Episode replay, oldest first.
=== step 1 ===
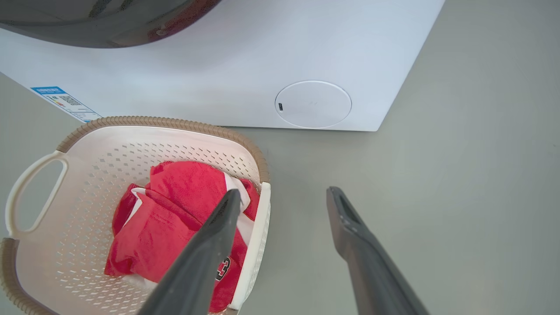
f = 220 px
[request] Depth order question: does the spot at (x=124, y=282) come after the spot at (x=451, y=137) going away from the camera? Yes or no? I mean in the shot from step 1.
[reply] no
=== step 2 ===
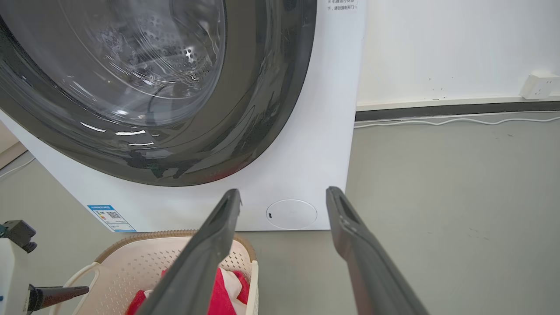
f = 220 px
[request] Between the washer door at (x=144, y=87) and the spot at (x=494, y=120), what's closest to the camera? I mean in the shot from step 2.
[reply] the washer door at (x=144, y=87)
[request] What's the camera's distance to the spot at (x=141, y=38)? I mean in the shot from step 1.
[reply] about 21.4 cm
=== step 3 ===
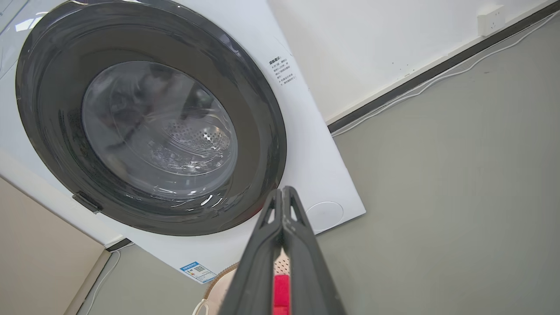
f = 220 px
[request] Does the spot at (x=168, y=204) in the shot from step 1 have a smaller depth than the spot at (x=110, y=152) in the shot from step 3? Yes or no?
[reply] yes
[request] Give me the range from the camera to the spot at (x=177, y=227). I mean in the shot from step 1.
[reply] about 28.8 cm
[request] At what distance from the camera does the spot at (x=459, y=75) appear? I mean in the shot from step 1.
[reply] about 38.7 cm
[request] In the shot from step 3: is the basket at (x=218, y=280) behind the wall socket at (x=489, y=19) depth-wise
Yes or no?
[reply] no
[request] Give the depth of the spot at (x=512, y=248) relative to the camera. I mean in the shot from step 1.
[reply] about 27.4 cm
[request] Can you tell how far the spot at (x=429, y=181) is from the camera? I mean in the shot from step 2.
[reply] about 62.3 cm
